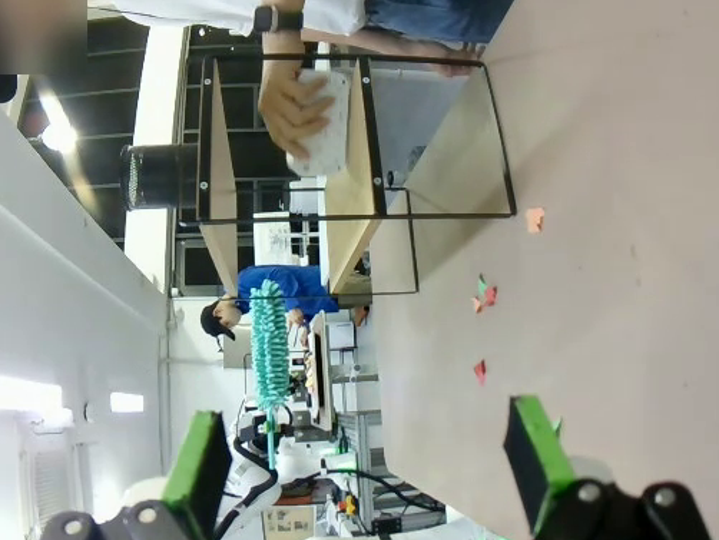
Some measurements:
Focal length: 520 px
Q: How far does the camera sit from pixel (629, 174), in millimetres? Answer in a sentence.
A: From where the picture was taken, pixel (629, 174) is about 355 mm away.
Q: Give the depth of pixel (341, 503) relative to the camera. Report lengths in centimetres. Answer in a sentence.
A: Measured from the camera, pixel (341, 503) is 252.6 cm away.
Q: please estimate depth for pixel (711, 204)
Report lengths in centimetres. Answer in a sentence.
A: The camera sees pixel (711, 204) at a depth of 27.3 cm.
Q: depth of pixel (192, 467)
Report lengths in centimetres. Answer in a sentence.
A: Pixel (192, 467) lies at roughly 11.6 cm from the camera.
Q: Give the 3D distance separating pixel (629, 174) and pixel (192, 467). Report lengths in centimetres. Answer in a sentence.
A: The real-world distance between pixel (629, 174) and pixel (192, 467) is approximately 36.5 cm.
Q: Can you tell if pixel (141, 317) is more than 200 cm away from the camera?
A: yes
